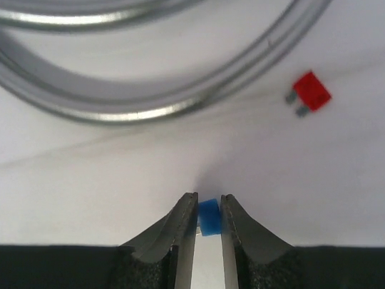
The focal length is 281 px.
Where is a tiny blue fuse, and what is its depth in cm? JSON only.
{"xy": [209, 217], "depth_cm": 14.1}
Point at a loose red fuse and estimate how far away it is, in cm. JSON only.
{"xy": [312, 90], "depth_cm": 13.7}
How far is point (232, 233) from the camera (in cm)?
9.2
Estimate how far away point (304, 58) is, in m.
0.14
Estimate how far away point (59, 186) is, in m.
0.15
